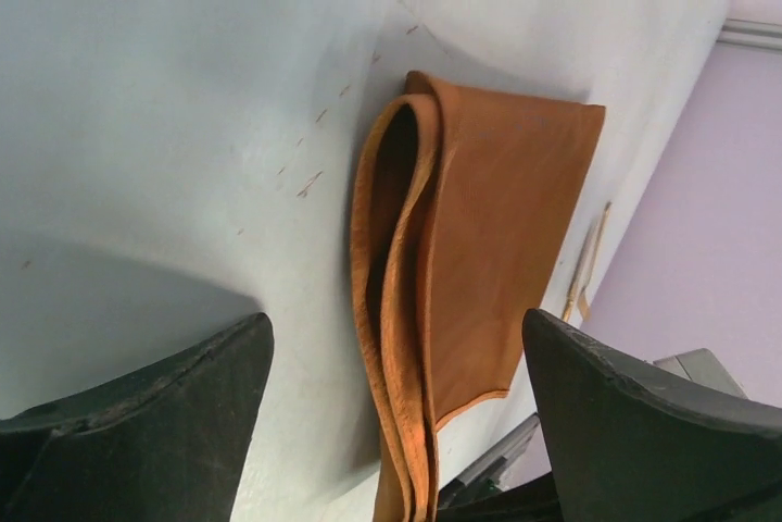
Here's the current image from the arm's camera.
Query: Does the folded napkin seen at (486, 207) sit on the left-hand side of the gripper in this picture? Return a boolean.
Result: false
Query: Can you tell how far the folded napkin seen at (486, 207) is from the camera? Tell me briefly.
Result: 24.8 cm or so.
